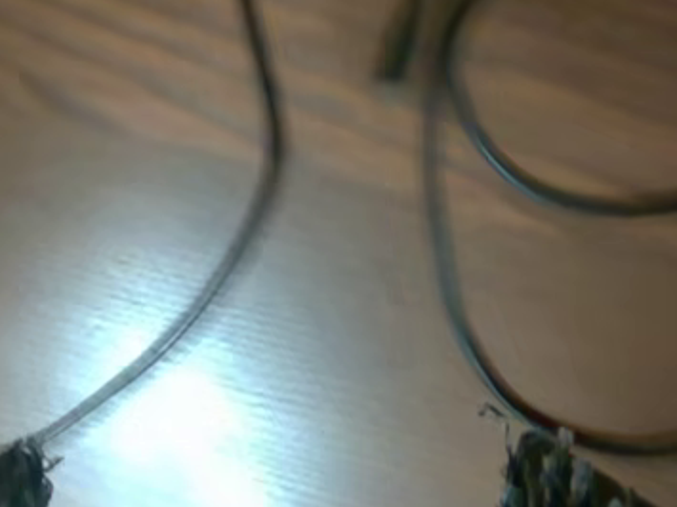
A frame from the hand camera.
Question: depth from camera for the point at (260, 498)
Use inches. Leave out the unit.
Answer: 10.4

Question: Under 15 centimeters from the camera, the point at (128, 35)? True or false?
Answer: false

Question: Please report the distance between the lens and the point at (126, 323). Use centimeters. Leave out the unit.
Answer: 24.5

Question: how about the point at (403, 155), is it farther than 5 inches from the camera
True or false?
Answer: true

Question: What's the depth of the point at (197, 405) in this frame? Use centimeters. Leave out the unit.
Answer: 25.3

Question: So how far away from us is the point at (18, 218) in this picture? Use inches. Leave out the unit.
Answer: 9.2

